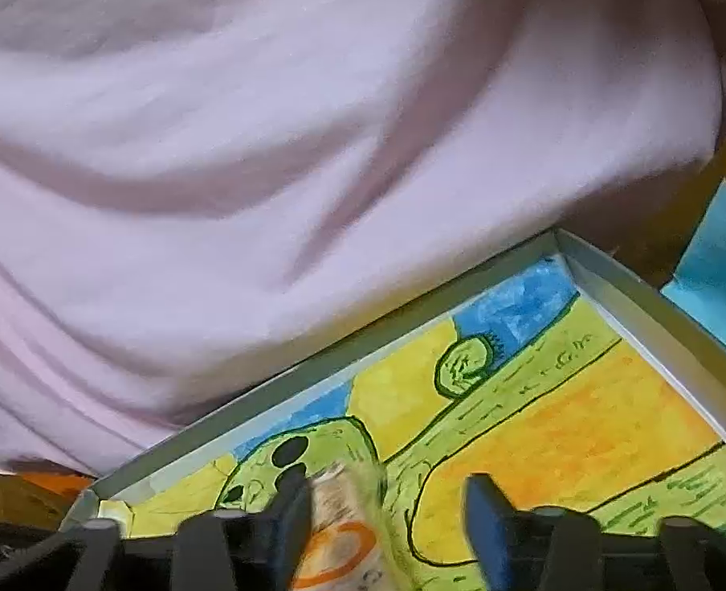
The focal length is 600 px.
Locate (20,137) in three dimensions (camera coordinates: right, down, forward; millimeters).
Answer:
(-261, -124, 390)

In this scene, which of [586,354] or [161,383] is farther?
[161,383]

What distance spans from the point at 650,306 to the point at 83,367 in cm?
35.6

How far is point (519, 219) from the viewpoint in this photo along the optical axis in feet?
0.992

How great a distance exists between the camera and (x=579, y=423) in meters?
0.215

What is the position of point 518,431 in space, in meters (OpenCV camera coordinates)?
(0.063, 0.055, 0.233)

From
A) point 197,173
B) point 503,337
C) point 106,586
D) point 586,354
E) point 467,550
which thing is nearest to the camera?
point 106,586

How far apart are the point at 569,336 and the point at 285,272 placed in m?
0.165

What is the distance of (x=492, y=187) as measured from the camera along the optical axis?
0.314m

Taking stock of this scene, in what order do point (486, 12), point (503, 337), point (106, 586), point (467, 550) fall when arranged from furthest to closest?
point (486, 12), point (503, 337), point (467, 550), point (106, 586)

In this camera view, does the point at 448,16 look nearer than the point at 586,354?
No

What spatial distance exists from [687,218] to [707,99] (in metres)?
0.095

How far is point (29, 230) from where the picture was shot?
1.308 feet

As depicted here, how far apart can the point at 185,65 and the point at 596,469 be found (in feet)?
1.140

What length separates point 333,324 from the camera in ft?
1.080

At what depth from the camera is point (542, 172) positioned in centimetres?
30.3

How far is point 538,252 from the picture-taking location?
31.1 centimetres

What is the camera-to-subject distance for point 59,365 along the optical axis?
1.284 ft

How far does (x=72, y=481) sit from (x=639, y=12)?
489 mm

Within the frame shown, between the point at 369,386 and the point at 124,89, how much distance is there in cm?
26.4

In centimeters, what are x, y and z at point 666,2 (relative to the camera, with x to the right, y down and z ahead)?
(18.4, -18.6, 30.4)

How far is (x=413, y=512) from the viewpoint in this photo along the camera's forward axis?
225 millimetres

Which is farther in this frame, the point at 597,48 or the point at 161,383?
the point at 161,383
